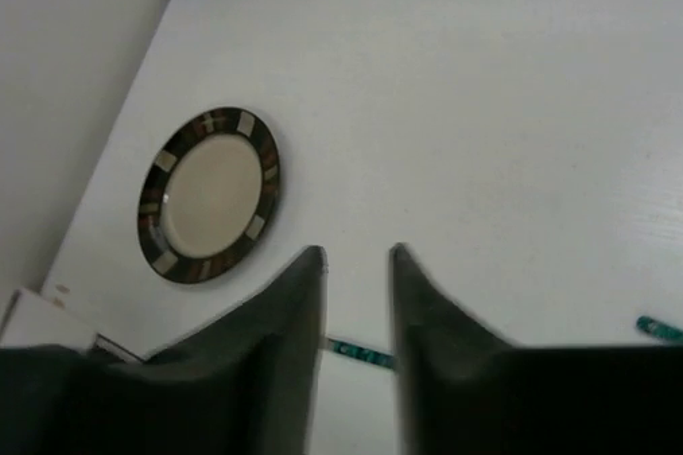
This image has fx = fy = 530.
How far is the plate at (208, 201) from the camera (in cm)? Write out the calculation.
Actual span ≈ 22.0 cm
Opposite edges: (161, 275), (256, 116)
Span in pixels = √((256 − 161)² + (275 − 116)²) = 185 px
Depth = focal length × actual span ÷ span in pixels = 530 × 22.0 ÷ 185 = 63.0 cm
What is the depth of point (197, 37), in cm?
78.4
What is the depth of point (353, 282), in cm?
53.5
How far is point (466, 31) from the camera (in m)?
0.562
